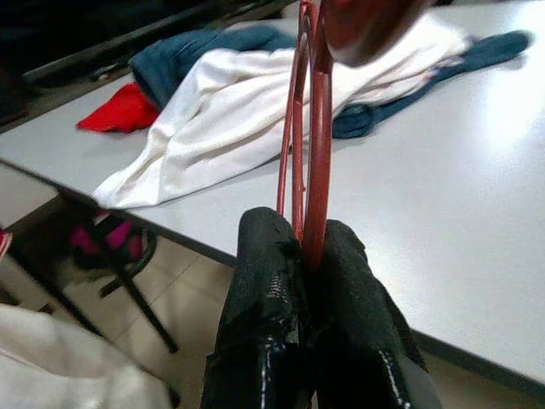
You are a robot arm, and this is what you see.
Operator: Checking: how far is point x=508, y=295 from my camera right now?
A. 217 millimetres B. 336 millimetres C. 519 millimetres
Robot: A
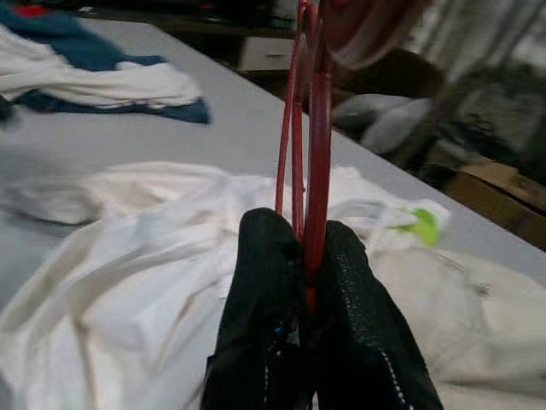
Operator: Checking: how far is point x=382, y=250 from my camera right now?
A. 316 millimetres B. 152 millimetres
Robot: A
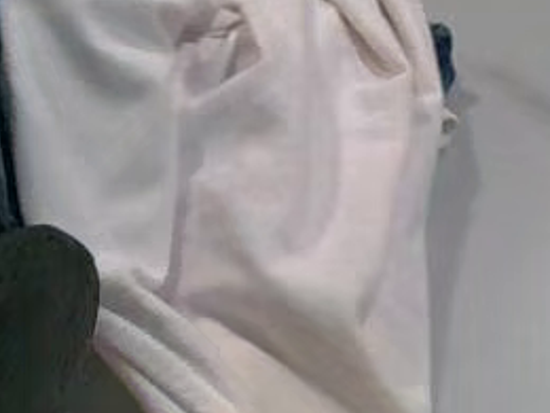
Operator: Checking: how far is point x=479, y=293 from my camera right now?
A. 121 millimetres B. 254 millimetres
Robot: B
